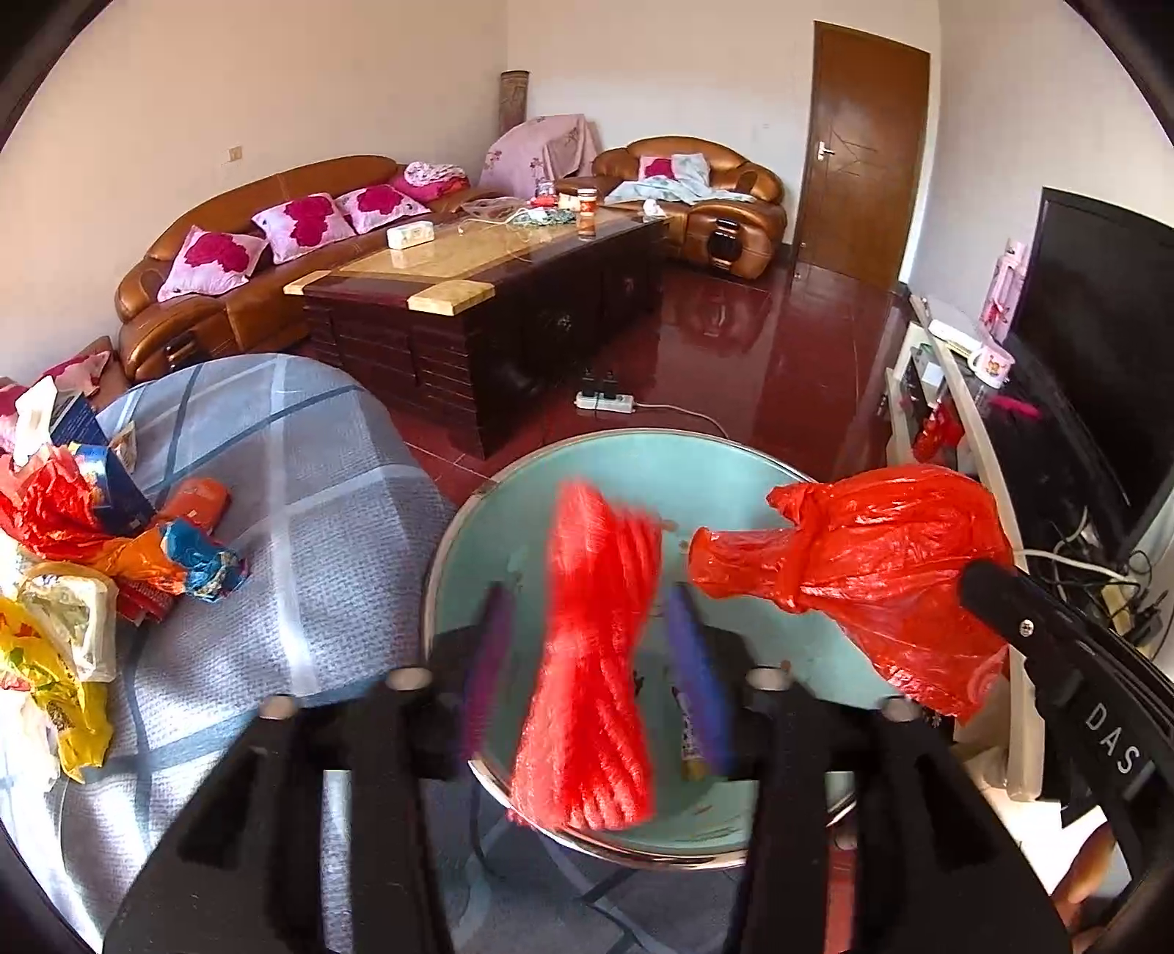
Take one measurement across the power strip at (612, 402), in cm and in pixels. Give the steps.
Physical size ≈ 17.7 cm
Endpoints: (574, 400), (634, 404)
Size in pixels = √((634 - 574)² + (404 - 400)²) = 60 px
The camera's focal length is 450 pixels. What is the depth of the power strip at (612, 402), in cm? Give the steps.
Distance = focal length × physical size / size in pixels = 450 × 17.7 / 60 = 132.8 cm
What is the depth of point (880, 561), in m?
0.12
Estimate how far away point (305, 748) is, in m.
0.06
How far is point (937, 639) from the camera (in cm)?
10.9
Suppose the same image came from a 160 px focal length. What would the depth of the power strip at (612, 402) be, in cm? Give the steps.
Distance = focal length × physical size / size in pixels = 160 × 17.7 / 60 = 47.2 cm
